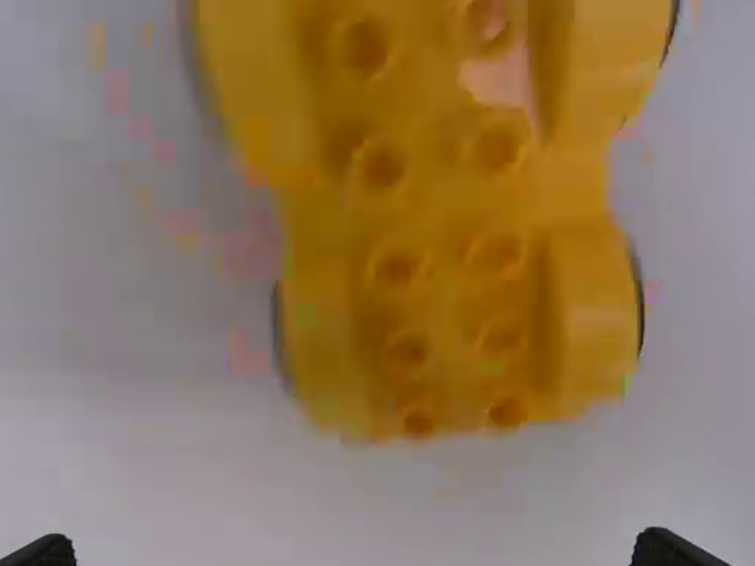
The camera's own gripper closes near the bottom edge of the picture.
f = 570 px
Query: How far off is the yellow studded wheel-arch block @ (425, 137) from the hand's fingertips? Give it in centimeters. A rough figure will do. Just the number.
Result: 7
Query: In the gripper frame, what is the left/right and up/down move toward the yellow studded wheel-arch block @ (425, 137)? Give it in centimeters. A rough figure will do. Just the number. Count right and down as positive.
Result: (1, -7)
